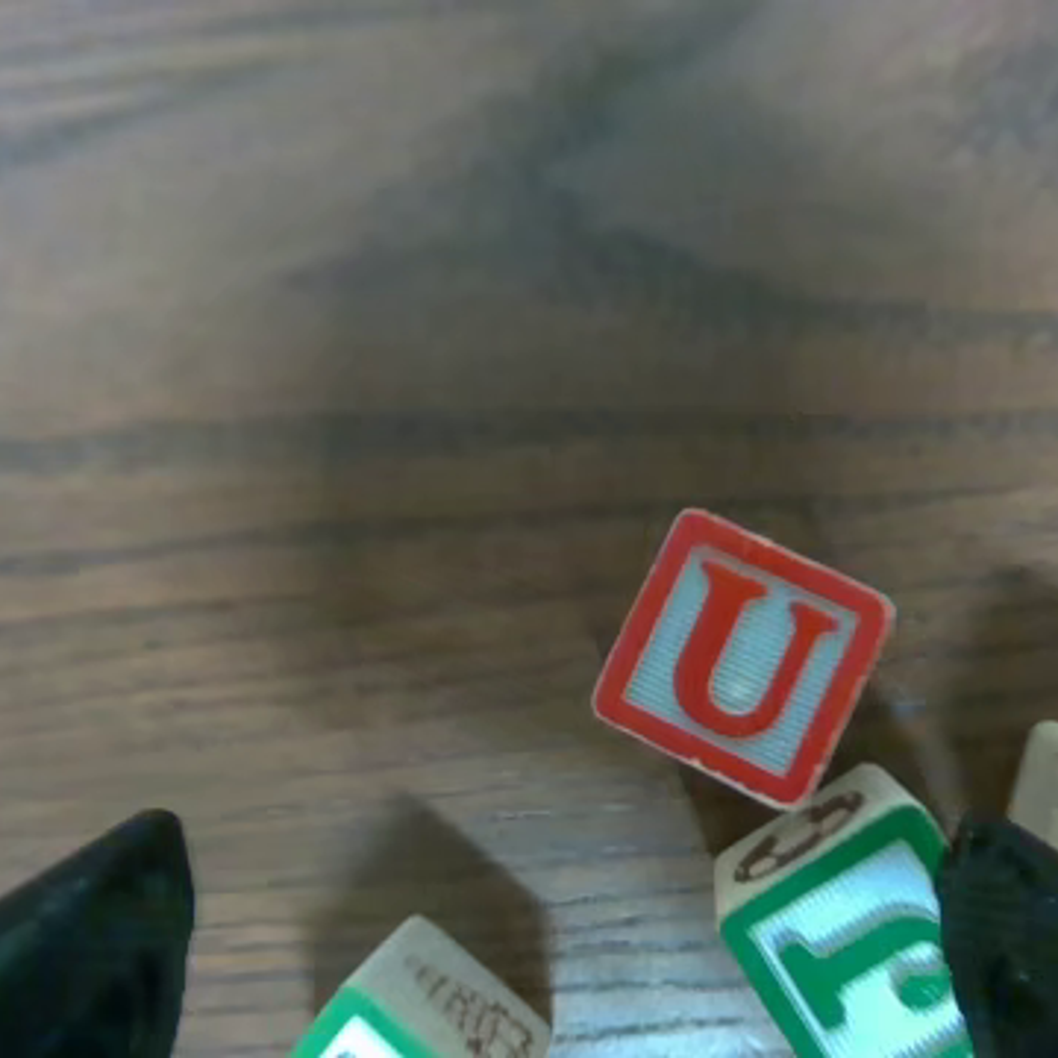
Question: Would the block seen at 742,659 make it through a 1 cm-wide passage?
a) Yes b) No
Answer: b) No

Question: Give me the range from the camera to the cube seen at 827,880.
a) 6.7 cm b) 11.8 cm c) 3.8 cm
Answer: b) 11.8 cm

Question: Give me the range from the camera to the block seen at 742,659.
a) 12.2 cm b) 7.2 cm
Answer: a) 12.2 cm

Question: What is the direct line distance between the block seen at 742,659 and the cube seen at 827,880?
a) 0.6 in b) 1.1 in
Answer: b) 1.1 in

